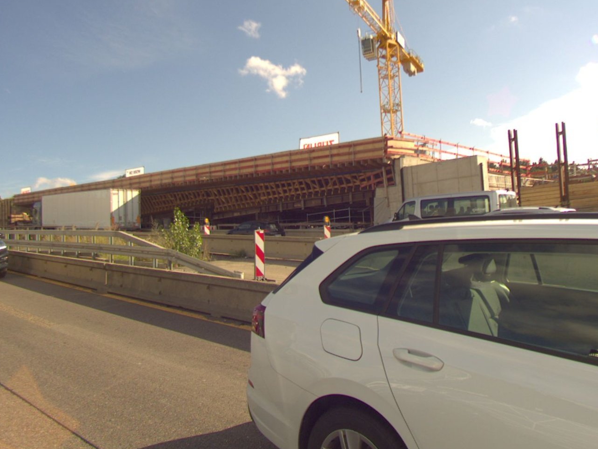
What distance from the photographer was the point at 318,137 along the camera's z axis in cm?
3070

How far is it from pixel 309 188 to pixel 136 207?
1415 centimetres

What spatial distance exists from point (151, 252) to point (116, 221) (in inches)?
991

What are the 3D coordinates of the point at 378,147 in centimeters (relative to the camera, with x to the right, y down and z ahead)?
(478, -445, 2744)

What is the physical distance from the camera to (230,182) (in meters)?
36.8

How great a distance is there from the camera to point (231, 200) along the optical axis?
43.7 meters

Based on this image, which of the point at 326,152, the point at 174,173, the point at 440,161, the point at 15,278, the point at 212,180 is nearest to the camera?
the point at 15,278

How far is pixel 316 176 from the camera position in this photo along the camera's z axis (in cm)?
3256

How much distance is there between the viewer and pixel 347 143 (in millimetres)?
28895

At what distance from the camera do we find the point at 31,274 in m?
13.1

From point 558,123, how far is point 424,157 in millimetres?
9106

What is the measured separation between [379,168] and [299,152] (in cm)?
599

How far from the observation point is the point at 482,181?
24.6 metres

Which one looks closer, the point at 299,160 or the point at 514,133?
the point at 514,133

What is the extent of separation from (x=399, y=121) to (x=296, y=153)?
31749 millimetres

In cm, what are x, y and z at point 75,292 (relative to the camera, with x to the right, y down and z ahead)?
(-479, 142, 1028)

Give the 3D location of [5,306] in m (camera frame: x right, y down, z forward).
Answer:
(-5.30, 1.43, 8.71)

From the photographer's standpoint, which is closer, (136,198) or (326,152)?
(326,152)

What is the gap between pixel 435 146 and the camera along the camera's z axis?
2980cm

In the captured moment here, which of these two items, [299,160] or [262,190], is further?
[262,190]

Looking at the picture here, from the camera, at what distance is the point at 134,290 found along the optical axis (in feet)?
30.0

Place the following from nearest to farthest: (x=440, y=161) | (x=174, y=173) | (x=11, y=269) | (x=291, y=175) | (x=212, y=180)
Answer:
1. (x=11, y=269)
2. (x=440, y=161)
3. (x=291, y=175)
4. (x=212, y=180)
5. (x=174, y=173)

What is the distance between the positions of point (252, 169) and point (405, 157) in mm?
12197
